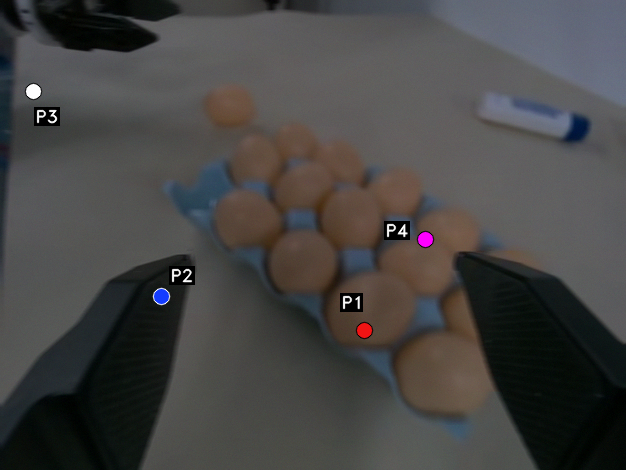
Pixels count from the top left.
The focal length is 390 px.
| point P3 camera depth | 40.8 cm |
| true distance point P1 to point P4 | 7.4 cm |
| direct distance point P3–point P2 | 44.9 cm |
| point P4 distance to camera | 23.4 cm |
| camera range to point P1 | 19.5 cm |
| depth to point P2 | 8.1 cm |
